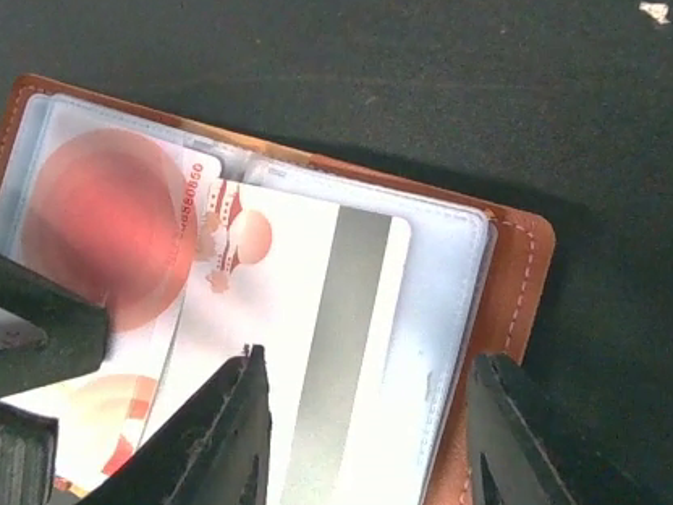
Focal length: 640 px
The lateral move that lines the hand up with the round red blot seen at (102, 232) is 7 cm to the left.
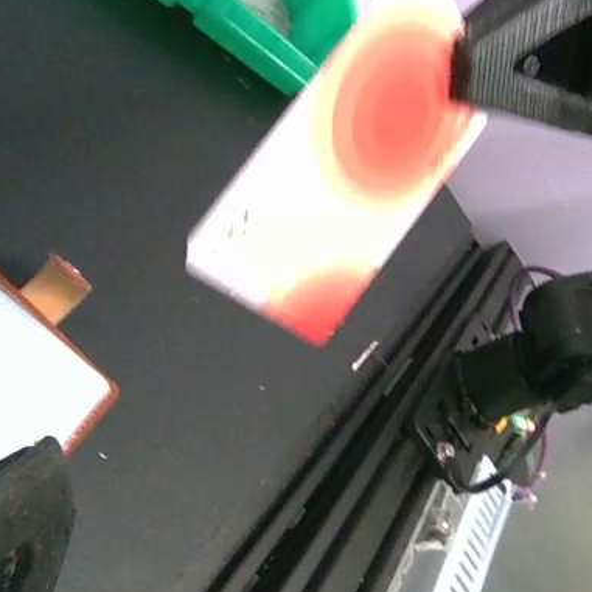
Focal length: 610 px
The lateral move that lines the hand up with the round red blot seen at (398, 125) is 1 cm to the right.
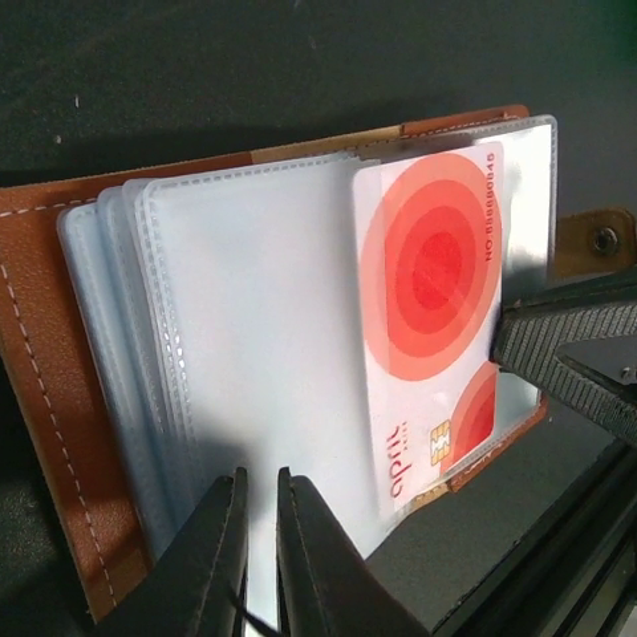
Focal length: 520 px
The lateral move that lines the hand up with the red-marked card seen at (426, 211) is 4 cm to the right.
